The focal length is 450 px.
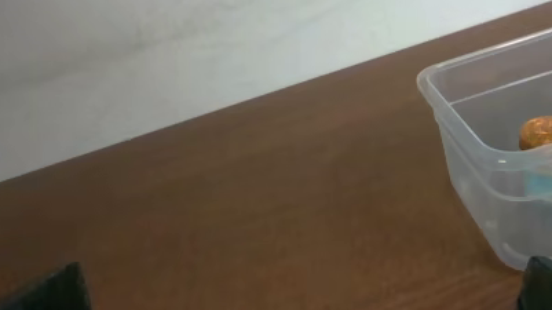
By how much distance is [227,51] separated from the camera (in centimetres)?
61.2

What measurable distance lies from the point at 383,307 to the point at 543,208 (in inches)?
4.50

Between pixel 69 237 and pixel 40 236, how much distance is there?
48 mm

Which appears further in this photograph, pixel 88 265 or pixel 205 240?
pixel 88 265

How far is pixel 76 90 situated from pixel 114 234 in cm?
26.0

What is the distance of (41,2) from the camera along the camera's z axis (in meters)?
0.57

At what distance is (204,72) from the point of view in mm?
626

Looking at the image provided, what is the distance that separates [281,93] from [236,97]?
0.07 meters

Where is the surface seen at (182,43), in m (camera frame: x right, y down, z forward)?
(-0.125, -0.151, 0.603)

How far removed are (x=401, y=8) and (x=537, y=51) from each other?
29.5cm

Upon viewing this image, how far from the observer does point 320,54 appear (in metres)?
0.62

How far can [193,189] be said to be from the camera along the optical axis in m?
0.49

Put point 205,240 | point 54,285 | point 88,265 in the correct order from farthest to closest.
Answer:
point 88,265, point 205,240, point 54,285

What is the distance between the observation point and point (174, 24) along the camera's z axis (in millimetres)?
590

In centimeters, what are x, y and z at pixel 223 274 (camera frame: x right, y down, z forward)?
(-4.1, 9.4, 36.5)

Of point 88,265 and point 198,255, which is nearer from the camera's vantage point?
point 198,255

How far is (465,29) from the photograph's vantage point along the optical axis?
0.60 metres

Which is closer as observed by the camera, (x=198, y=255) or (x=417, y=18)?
(x=198, y=255)

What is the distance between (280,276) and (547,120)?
0.22m

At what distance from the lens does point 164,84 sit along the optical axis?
2.072 feet

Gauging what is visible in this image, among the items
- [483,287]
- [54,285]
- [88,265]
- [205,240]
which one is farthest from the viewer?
[88,265]

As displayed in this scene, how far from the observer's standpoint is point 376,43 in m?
0.61

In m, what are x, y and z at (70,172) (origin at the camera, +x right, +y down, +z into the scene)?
(-0.280, 0.023, 0.636)
